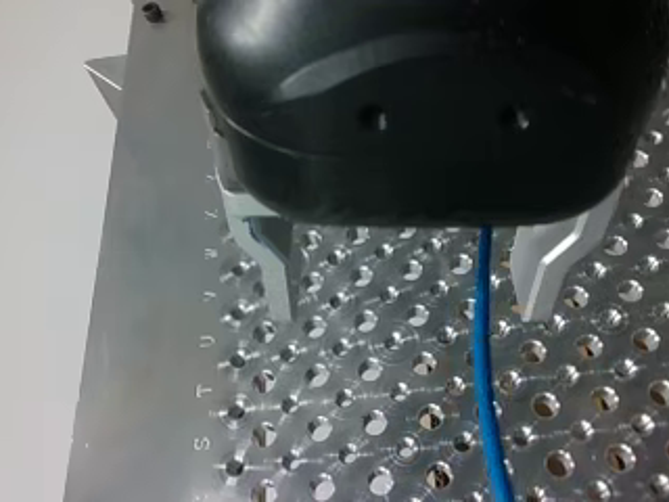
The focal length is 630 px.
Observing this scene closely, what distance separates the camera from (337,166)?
88mm

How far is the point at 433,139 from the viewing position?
0.084 meters

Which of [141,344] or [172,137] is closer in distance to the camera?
[141,344]

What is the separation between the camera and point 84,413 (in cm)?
24.1

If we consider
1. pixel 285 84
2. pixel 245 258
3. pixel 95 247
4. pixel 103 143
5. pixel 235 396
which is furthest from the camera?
pixel 103 143

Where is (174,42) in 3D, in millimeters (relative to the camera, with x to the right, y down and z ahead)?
(-84, -109, 342)

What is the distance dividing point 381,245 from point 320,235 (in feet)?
0.085

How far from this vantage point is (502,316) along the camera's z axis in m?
0.234

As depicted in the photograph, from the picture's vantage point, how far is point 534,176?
89 mm

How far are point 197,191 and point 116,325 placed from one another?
6.9 centimetres

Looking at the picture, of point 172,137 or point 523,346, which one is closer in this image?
point 523,346

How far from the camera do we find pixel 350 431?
0.221m

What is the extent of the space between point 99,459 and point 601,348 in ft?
0.606

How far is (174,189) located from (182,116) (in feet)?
0.147

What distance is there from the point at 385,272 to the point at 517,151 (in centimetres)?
16.7

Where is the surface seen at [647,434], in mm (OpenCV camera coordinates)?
(105, 61, 209)

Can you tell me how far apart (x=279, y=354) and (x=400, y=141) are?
6.56 inches

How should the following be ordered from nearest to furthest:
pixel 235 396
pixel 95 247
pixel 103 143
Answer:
pixel 235 396 < pixel 95 247 < pixel 103 143

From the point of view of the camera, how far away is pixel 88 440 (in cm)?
23.6

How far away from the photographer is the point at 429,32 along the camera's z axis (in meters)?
0.073

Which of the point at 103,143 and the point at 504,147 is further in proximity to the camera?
the point at 103,143

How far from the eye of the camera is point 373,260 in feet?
0.834

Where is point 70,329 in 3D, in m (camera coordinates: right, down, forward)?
(-0.112, 0.034, 0.276)
